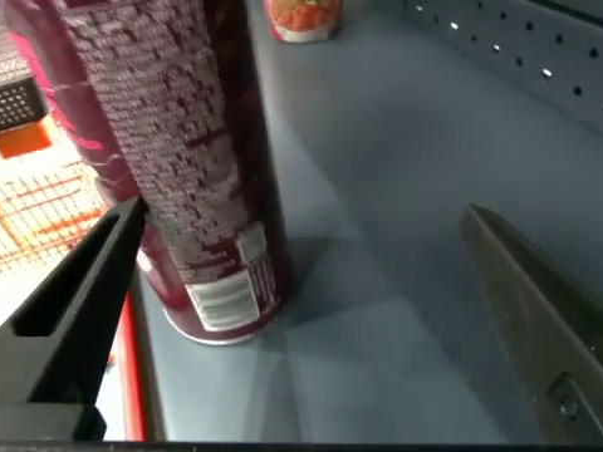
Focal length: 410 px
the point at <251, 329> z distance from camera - 20 centimetres
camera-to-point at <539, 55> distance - 32 centimetres
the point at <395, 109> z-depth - 33 centimetres
